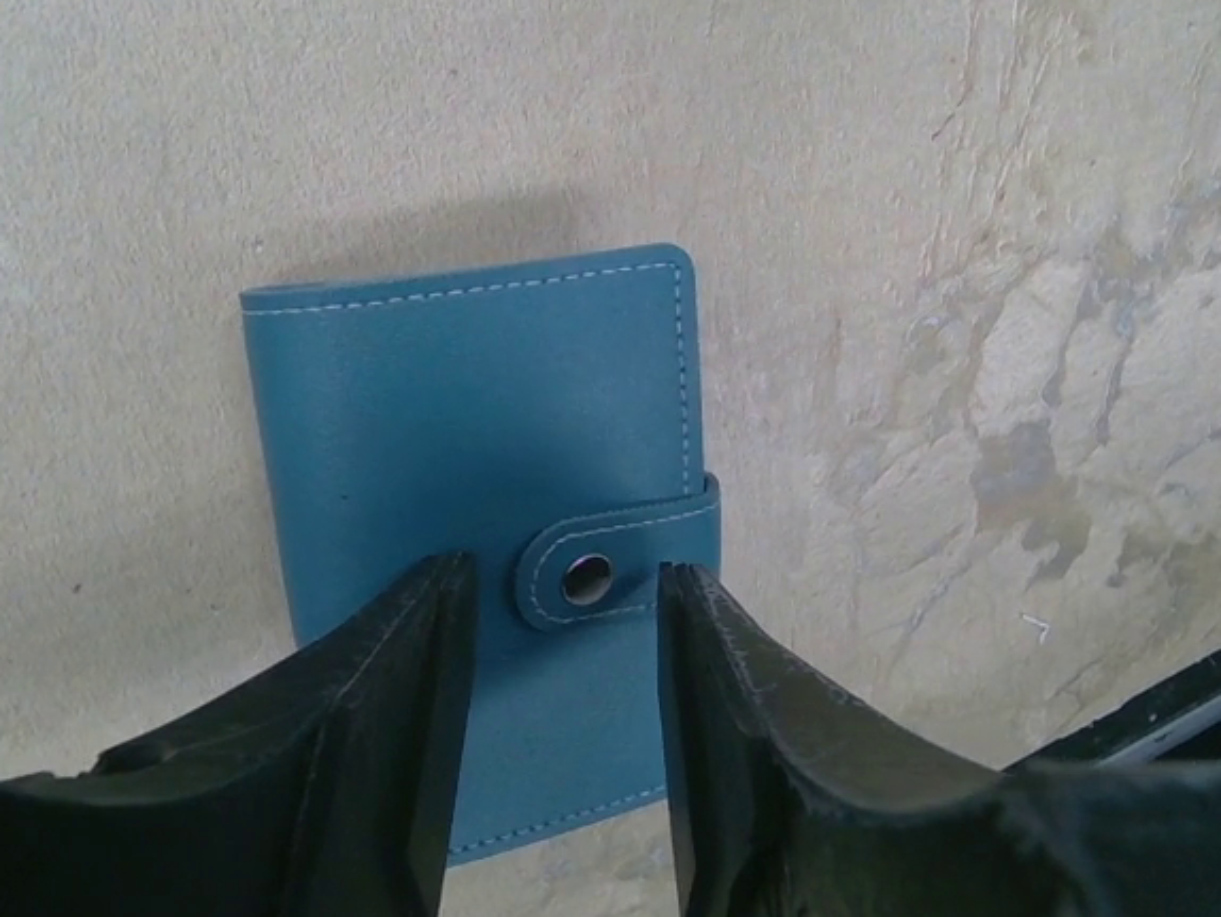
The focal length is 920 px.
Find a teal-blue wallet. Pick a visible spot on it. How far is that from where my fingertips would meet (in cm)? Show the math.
Where the fingertips would meet: pixel (566, 575), depth ≈ 14.8 cm
Teal-blue wallet: pixel (477, 396), depth ≈ 14.3 cm
Ahead = object depth - fingertip depth = 14.3 - 14.8 = -0.5 cm
Right of the fingertips ≈ -1.4 cm
Down from the fingertips ≈ -2.9 cm
Distance = √(ahead² + right² + down²) = √((-0.5)² + (-1.4)² + (-2.9)²) = 3.3 cm
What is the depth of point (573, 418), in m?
0.149
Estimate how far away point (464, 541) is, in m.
0.148
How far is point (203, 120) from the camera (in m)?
0.144
